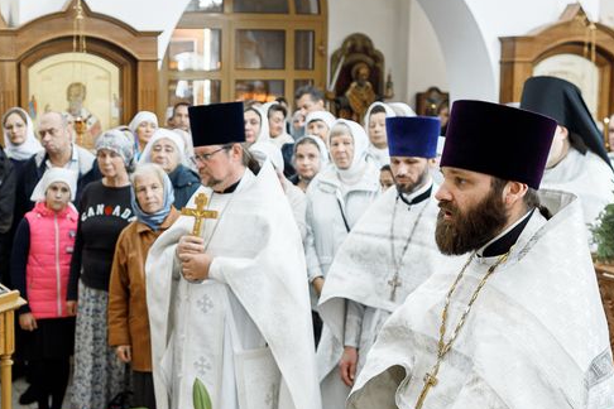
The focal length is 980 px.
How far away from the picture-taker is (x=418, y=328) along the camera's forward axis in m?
2.90

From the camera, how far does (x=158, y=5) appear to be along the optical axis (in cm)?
958

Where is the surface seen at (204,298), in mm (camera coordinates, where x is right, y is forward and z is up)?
(-466, 4396, -424)

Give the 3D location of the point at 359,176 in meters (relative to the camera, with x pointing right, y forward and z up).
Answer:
(0.31, 6.12, 0.17)

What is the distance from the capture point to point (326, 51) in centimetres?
1600

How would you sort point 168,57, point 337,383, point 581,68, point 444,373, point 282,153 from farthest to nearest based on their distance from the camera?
point 168,57 > point 581,68 > point 282,153 > point 337,383 > point 444,373

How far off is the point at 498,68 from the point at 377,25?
5282mm

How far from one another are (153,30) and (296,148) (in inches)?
128

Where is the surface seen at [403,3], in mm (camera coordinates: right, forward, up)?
(1565, 16778, 3360)

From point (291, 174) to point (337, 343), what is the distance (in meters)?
3.27

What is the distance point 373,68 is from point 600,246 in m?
12.2

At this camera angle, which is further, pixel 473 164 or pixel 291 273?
pixel 291 273

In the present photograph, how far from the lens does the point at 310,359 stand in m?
4.37

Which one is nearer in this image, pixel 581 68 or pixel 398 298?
pixel 398 298

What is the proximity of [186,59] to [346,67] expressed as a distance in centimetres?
284

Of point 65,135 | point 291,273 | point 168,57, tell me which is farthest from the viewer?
point 168,57

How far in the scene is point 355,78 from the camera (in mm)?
16167

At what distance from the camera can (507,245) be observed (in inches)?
111

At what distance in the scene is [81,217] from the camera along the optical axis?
5624 mm

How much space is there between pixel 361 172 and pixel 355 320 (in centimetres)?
146

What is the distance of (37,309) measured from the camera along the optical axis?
571 centimetres

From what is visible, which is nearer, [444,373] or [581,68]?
[444,373]

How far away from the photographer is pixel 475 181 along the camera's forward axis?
9.12 feet
